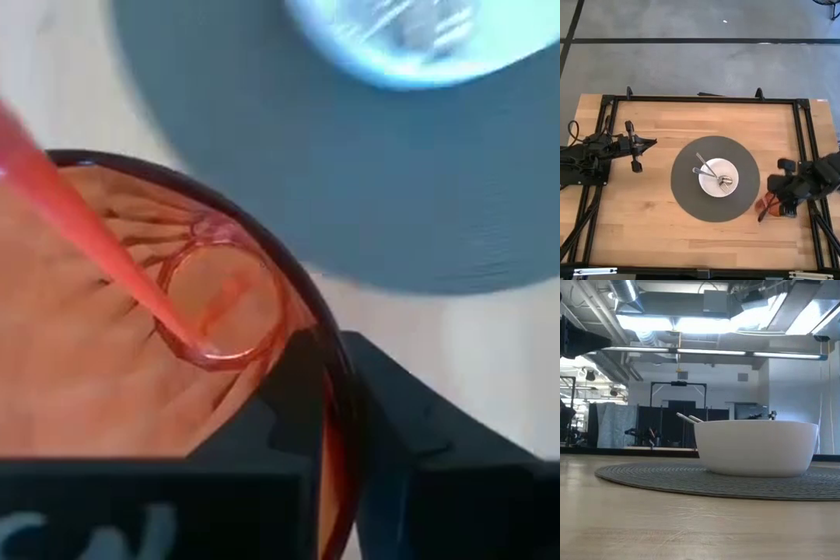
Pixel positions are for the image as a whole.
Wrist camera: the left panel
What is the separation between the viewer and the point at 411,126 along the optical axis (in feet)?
0.988

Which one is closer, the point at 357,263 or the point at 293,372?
the point at 293,372

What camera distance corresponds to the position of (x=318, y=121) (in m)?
0.307

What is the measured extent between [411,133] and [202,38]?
14.4 cm

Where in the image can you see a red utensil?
(83, 233)

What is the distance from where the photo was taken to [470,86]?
300 mm

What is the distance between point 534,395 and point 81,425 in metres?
0.261

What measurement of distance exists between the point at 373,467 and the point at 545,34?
287 mm

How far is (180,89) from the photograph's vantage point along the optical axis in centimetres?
31.5

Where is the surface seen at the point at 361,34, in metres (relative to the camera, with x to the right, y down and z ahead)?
(0.044, -0.133, 0.269)

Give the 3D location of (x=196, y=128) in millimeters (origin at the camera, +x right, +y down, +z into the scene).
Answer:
(-52, -95, 313)

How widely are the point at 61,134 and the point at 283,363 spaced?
0.293m

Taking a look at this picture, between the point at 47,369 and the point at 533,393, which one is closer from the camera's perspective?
the point at 47,369

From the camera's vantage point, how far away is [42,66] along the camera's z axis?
0.322m

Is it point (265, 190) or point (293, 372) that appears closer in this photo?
point (293, 372)

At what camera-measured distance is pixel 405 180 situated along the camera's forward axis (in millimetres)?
300

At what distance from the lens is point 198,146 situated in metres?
0.312

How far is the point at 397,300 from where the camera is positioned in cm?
29.8
